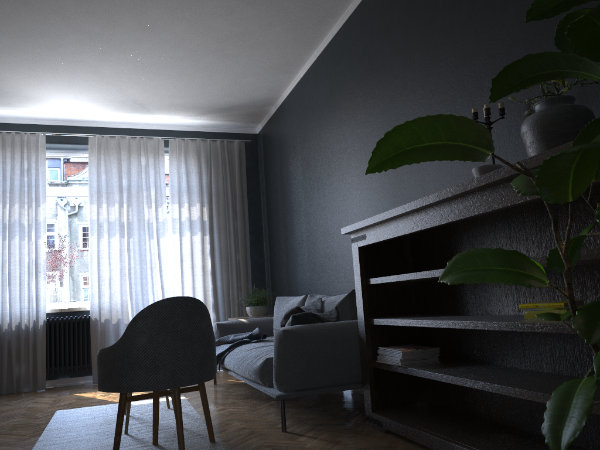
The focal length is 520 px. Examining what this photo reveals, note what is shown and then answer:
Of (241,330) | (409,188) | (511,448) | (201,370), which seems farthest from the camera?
(241,330)

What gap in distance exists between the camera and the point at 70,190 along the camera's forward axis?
614 cm

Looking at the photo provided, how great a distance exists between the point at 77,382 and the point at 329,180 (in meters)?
3.59

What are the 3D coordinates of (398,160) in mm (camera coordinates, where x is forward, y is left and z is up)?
(1170, -222, 163)

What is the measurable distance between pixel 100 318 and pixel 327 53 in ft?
12.0

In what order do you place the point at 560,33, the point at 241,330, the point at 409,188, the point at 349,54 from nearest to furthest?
the point at 560,33 → the point at 409,188 → the point at 349,54 → the point at 241,330

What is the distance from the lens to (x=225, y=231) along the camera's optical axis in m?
6.26

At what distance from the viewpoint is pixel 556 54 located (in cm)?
108

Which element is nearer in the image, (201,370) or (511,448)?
(511,448)

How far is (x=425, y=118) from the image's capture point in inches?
42.2

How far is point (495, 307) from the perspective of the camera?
8.29 ft

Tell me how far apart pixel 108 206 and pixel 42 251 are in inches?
32.8

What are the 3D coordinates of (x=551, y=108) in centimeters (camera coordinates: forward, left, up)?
(181, -88, 43)

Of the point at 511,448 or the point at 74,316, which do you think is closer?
the point at 511,448

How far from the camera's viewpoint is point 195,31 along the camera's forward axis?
4289 mm

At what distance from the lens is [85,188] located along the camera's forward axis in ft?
20.3

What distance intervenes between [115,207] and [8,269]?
1258 mm

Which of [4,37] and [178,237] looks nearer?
[4,37]

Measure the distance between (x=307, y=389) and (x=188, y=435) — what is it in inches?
29.7

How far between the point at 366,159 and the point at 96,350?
3718 millimetres

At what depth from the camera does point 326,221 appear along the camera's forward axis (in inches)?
183

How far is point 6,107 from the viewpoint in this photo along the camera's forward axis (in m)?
5.55

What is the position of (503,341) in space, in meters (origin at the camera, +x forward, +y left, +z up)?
(2.49, -0.97, -0.52)
